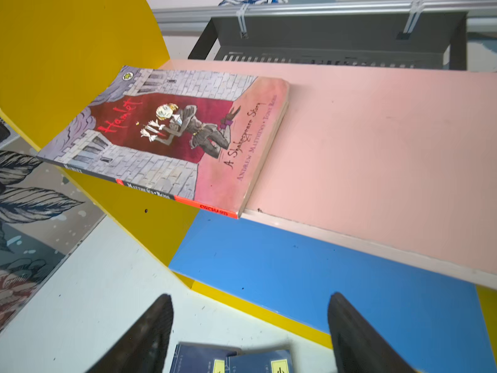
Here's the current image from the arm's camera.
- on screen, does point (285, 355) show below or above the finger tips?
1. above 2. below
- 2. below
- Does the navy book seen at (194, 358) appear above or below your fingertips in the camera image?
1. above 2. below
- 2. below
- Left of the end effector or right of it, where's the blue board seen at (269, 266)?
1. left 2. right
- 2. right
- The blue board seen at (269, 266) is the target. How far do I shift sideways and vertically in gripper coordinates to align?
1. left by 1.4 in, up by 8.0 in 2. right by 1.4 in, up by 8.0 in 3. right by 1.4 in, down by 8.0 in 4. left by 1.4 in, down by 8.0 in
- 3. right by 1.4 in, down by 8.0 in
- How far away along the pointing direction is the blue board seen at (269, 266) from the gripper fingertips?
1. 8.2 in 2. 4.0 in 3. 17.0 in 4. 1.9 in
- 1. 8.2 in
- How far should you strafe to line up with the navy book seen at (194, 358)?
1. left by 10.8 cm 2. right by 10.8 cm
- 1. left by 10.8 cm
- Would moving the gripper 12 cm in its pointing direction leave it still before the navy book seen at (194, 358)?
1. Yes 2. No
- 1. Yes
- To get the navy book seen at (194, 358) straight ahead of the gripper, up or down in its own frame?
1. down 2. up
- 1. down
